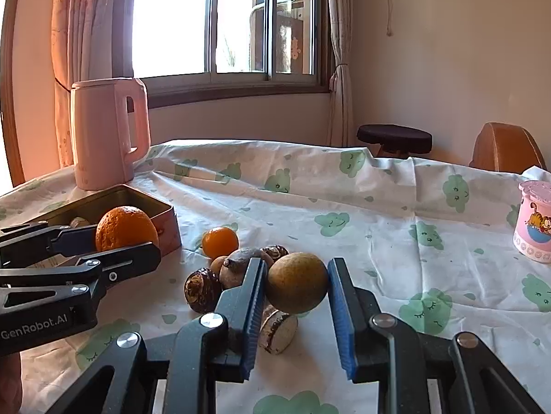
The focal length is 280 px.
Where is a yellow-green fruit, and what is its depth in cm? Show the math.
Pixel: (297, 282)
Edges: (296, 252), (296, 314)
Size in the image = 314 - 252 = 62 px
Actual size: about 2.5 cm
Depth = focal length * actual size / size in the image = 280 * 2.5 / 62 = 11.3 cm
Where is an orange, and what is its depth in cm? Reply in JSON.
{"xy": [123, 226], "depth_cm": 14.7}
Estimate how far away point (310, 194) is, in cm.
43.3
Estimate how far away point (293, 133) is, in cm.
210.3
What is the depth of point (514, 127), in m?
1.101
